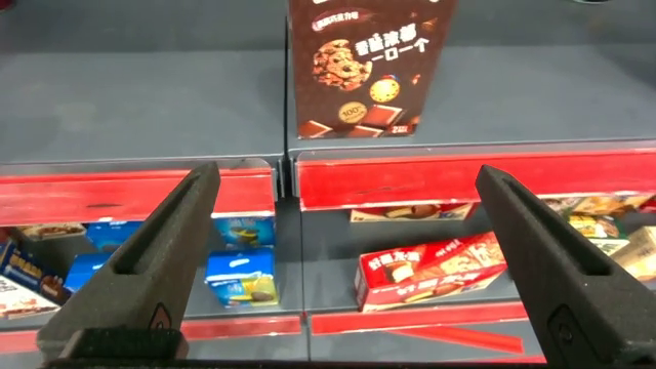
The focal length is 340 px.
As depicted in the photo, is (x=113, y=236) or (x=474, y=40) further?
(x=113, y=236)

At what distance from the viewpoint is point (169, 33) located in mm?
343

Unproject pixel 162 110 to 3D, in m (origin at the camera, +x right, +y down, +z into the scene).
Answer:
(-0.135, -0.061, 0.277)

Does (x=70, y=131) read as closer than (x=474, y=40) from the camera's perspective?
Yes

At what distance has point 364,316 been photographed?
58.9 cm

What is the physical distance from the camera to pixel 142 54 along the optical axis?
1.056 feet

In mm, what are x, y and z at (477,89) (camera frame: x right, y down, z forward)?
(133, -82, 292)

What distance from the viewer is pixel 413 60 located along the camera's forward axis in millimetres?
204

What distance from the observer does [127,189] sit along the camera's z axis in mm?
246

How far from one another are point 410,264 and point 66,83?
47.4 centimetres

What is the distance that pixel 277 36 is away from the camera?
0.343 meters

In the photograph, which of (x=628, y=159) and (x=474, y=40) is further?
(x=474, y=40)

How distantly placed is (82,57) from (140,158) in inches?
6.28

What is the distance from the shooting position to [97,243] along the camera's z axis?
535mm

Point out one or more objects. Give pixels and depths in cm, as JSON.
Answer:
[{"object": "red lip", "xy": [462, 175], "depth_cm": 25.8}, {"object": "brown cookie box", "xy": [370, 67], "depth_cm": 20.6}]

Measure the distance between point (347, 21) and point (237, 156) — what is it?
12.3cm

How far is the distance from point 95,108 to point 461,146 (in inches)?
11.72

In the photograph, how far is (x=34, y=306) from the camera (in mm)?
550
